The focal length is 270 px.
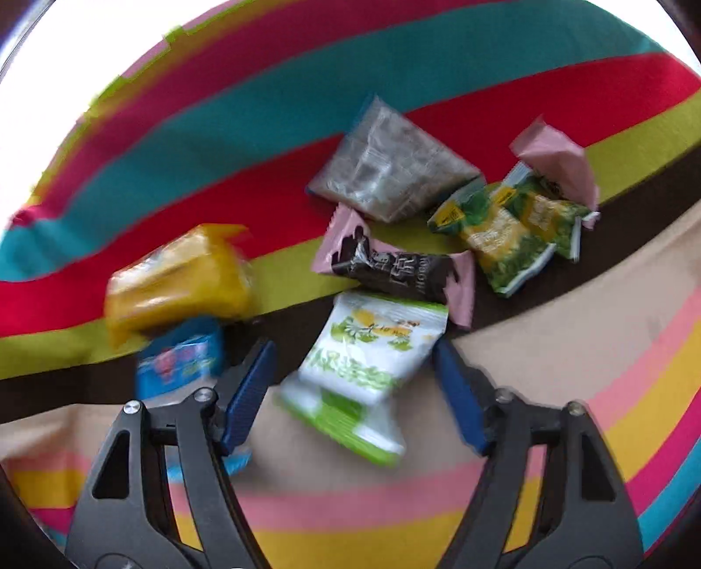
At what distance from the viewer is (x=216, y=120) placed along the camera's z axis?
0.144 metres

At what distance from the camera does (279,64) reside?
0.128m

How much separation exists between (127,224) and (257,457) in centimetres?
20.9

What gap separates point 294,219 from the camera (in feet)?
0.566

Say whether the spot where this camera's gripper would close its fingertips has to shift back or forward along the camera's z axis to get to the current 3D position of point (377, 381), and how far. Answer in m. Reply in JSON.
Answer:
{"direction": "back", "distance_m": 0.036}

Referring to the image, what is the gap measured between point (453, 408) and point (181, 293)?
0.482ft

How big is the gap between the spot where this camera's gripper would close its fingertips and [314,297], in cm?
3.8

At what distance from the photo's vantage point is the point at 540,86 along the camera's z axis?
0.388 feet

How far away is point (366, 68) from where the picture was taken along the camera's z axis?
0.132 meters

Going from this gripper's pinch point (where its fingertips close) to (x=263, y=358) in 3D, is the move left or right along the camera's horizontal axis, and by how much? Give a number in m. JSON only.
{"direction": "left", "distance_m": 0.037}

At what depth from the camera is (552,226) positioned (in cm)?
11.8

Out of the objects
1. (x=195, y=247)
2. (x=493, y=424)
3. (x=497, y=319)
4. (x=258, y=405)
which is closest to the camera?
(x=493, y=424)

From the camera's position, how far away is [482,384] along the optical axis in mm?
78

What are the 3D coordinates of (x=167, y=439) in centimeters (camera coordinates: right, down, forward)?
(-5.8, 5.2, 5.7)

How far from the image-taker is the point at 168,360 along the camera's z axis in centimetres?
12.7

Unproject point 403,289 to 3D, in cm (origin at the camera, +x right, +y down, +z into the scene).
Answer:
(2.2, 0.7, 12.0)

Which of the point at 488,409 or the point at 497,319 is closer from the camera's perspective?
the point at 488,409

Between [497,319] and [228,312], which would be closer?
[497,319]

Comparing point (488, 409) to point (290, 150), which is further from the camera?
point (290, 150)

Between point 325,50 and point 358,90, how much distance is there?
35 mm

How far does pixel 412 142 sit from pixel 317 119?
0.209 ft

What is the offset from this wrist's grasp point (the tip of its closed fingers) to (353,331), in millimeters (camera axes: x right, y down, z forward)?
(-1, -12, -19)

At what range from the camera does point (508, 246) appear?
0.119 meters

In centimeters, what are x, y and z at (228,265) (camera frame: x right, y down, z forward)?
(-7.4, -0.5, 14.9)

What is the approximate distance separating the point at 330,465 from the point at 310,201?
0.504ft

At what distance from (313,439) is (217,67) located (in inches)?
8.93

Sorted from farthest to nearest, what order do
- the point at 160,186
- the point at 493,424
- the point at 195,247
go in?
the point at 160,186, the point at 195,247, the point at 493,424
